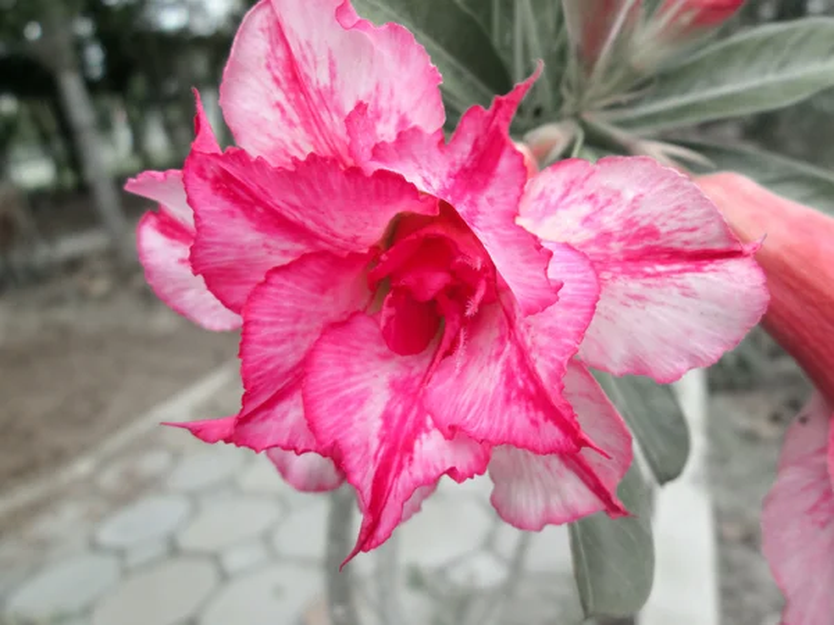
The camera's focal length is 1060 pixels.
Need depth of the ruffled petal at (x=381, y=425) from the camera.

12.3 centimetres.

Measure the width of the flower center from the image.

1.5 centimetres.

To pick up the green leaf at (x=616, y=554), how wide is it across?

1.4 centimetres.

